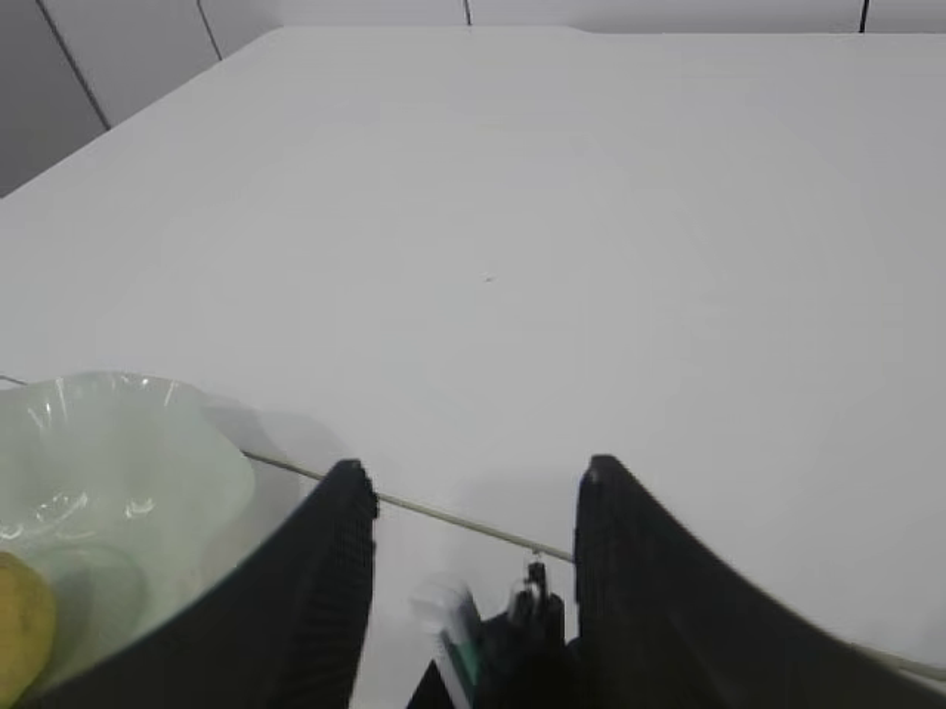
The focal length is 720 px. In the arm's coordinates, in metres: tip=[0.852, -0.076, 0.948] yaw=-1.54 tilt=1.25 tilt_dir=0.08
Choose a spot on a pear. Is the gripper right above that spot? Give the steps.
Pear: pixel (19, 622)
Going straight down, the gripper lands at: (507, 625)
Error right in the picture ≈ -0.195 m
Error up in the picture ≈ 0.061 m
Picture right, in the arm's axes = (cos(yaw), sin(yaw)) = (cos(-1.54), sin(-1.54)) = (0.031, -1.000)
Picture up, in the arm's axes = (-sin(yaw), cos(yaw)) = (1.000, 0.031)
Move = error right · picture right + error up · picture up = -0.195 · (0.031, -1.000) + 0.061 · (1.000, 0.031) = (0.055, 0.197) m
Goal = tip + move = (0.852, -0.076) + (0.055, 0.197) = (0.907, 0.121) m
Length of the move = √(0.055² + 0.197²) = 0.205 m
Lined up (within 0.02 m)? 0.205 ≥ 0.02, so no
